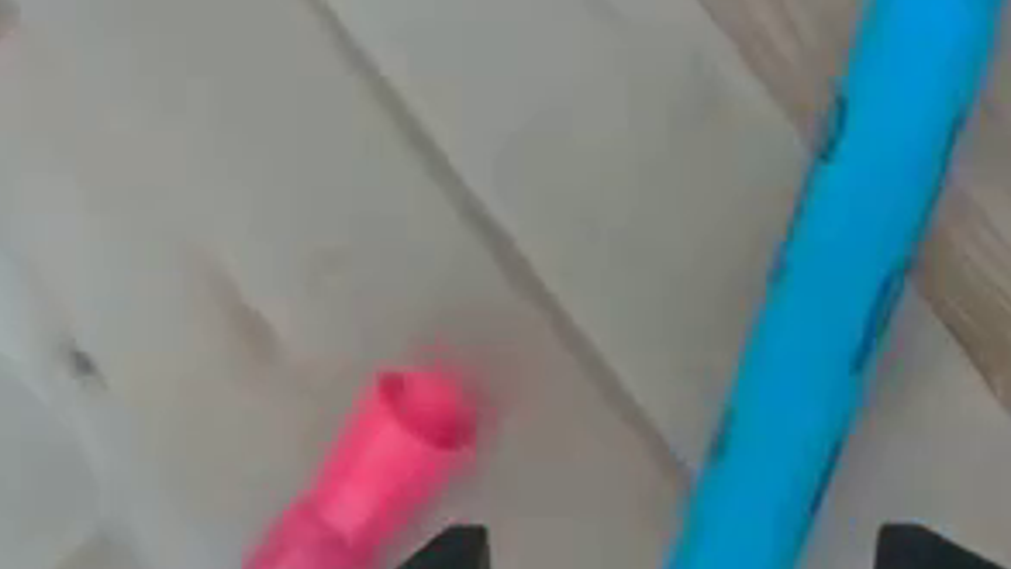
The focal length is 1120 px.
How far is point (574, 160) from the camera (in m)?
0.165
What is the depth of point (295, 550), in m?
0.175
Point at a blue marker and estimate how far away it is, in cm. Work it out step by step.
Position in the image: (871, 194)
Edge pixels: (812, 162), (935, 208)
Apparent size = √((935 − 812)² + (208 − 162)²) = 131 px
Actual size ≈ 1.7 cm
Depth = focal length × actual size / apparent size = 1120 × 1.7 / 131 = 14.5 cm
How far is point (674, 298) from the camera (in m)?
0.166
